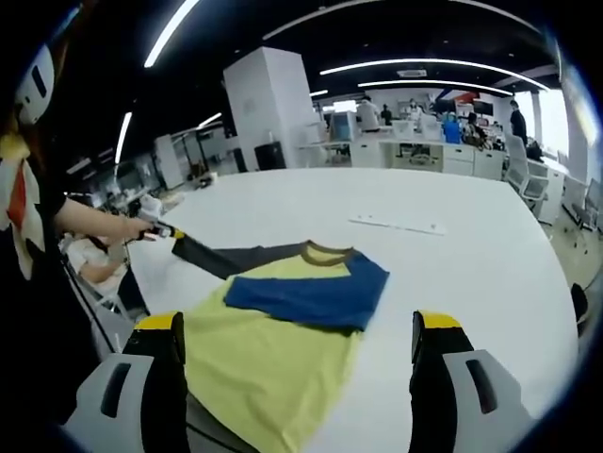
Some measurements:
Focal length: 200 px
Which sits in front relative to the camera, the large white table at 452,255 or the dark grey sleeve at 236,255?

The large white table

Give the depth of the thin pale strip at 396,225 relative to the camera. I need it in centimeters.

52.0cm

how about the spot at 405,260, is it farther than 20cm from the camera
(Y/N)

Y

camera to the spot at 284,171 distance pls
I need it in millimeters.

1384mm

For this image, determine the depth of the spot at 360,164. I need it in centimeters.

235.4cm

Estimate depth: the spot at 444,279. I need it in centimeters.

31.1cm

